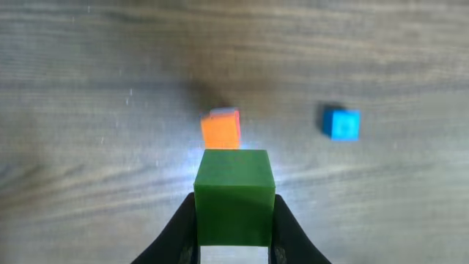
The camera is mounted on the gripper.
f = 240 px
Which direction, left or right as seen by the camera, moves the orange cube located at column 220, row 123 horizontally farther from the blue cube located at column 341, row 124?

left

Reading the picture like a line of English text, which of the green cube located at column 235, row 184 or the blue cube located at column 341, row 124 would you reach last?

the blue cube

